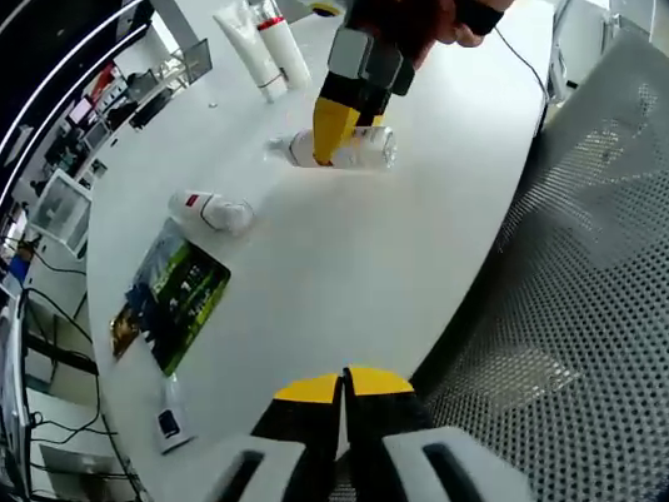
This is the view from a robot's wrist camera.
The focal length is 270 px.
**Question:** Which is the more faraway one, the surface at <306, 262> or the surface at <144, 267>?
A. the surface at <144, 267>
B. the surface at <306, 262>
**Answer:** A. the surface at <144, 267>

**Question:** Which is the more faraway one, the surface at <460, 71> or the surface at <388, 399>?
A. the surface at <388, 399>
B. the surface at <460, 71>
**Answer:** B. the surface at <460, 71>

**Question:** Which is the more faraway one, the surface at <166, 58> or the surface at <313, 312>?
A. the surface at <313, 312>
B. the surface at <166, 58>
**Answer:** B. the surface at <166, 58>

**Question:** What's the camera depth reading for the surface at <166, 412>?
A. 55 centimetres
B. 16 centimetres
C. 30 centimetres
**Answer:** B. 16 centimetres

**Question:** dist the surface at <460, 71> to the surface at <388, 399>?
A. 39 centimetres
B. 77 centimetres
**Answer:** A. 39 centimetres

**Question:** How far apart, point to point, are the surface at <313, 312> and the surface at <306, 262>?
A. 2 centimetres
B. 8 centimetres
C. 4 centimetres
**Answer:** C. 4 centimetres

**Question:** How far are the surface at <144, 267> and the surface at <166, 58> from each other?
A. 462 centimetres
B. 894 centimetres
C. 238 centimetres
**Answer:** A. 462 centimetres

